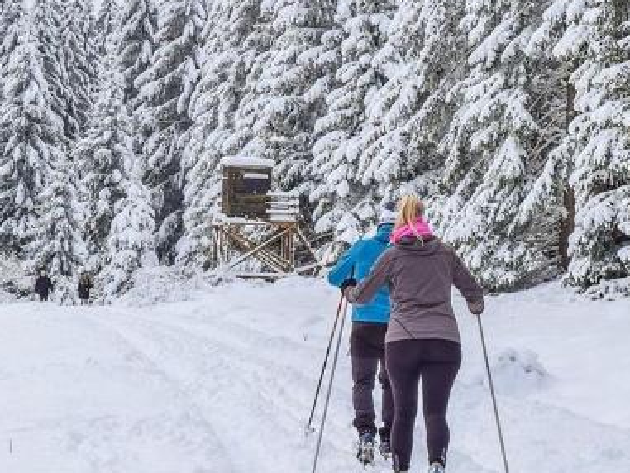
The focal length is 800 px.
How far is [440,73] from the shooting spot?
1861 centimetres

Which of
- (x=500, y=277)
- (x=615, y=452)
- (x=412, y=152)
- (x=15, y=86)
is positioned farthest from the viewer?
(x=15, y=86)

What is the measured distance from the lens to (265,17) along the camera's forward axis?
29710 mm

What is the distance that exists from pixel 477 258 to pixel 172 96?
2290cm

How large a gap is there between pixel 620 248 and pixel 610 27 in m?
3.54

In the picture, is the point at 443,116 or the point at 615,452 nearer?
the point at 615,452

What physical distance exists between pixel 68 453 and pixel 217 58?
26.2 metres

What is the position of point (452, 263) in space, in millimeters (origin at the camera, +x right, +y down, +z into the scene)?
(933, 191, 5752)

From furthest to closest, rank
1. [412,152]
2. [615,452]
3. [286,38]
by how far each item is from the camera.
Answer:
[286,38] → [412,152] → [615,452]

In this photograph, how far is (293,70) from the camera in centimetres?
2497

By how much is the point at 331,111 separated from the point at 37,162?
19.5m

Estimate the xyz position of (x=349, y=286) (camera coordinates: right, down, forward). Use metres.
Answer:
(0.26, 0.40, 6.45)

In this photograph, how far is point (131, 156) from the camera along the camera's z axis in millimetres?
33777

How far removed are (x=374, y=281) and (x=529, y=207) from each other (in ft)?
32.4

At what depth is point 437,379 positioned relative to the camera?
553 centimetres

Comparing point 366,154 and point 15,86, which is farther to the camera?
point 15,86

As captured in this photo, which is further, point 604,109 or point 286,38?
point 286,38

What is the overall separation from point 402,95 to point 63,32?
109ft

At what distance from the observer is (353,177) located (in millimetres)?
21677

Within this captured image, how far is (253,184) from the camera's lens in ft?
86.9

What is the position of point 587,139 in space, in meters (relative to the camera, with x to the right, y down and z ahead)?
(4.63, -1.66, 14.66)

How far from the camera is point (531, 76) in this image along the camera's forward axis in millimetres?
16295

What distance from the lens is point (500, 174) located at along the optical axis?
1567 cm
